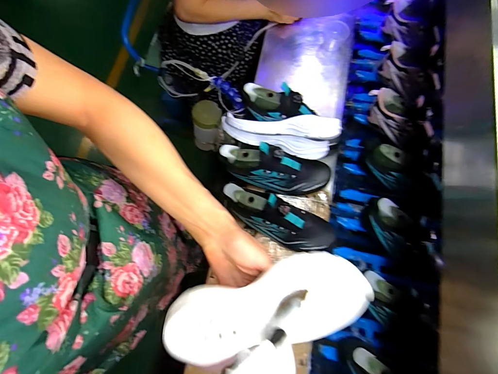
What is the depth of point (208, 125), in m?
0.70
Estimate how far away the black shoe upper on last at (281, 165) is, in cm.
57.8
